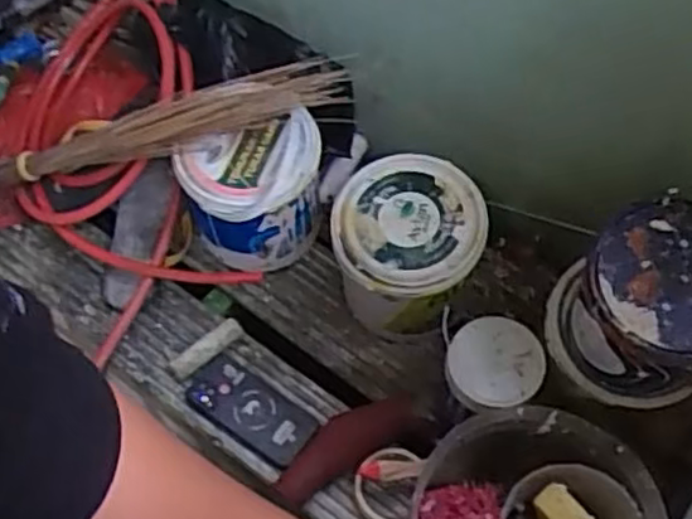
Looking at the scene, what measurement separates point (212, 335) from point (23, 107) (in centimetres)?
47.4

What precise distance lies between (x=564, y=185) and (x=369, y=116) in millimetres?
284

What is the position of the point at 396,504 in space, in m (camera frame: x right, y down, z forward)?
(0.061, 0.299, 1.036)

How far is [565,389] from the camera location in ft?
3.33

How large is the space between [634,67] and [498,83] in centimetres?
17.6

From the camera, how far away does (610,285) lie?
0.78 m

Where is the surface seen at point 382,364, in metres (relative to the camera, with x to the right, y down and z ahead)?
(0.049, 0.141, 1.133)

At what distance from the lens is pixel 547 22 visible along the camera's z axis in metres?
0.92

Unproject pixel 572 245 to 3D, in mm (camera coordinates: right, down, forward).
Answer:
(291, -19, 1094)

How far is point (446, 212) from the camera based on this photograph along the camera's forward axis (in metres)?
1.00

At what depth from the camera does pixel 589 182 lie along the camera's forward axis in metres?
1.02

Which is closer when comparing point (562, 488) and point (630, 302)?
point (630, 302)

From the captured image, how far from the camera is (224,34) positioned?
1088 mm

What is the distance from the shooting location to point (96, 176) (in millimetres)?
1095

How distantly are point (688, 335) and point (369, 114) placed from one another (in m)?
0.55

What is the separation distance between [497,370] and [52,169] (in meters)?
0.63

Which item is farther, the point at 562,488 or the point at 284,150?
the point at 284,150

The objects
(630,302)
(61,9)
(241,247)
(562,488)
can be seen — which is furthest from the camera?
(61,9)

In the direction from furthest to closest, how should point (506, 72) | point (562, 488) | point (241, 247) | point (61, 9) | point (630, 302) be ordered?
1. point (61, 9)
2. point (241, 247)
3. point (506, 72)
4. point (562, 488)
5. point (630, 302)

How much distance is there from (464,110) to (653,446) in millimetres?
504

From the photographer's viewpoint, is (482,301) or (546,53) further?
(482,301)

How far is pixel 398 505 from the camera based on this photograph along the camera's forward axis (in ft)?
3.40

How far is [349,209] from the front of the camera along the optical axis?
3.291 feet
